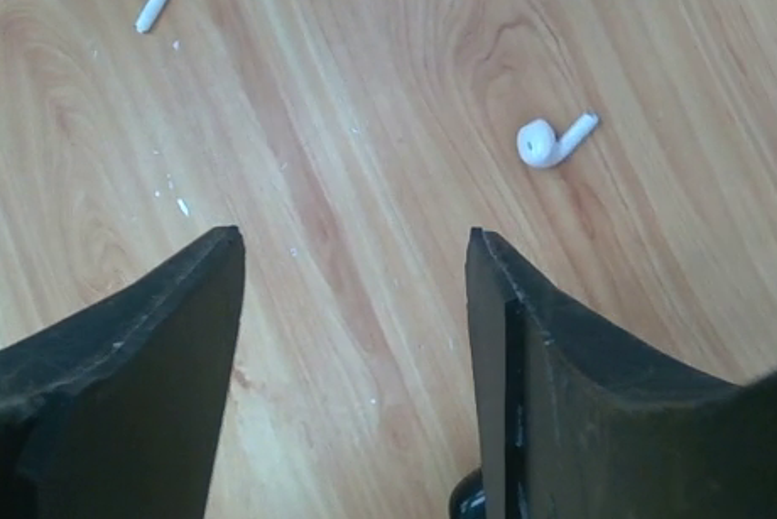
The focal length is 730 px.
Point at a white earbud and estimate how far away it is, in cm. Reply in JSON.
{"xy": [543, 151], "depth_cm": 27.4}
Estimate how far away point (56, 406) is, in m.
0.065
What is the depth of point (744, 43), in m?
0.267
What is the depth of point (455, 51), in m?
0.291
